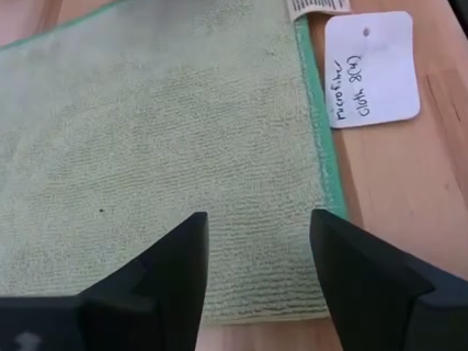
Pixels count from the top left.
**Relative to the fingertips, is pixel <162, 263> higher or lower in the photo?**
lower

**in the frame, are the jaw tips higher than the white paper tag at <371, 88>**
no

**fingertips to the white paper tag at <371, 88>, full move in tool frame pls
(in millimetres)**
right by 48 mm; up by 36 mm; forward by 47 mm

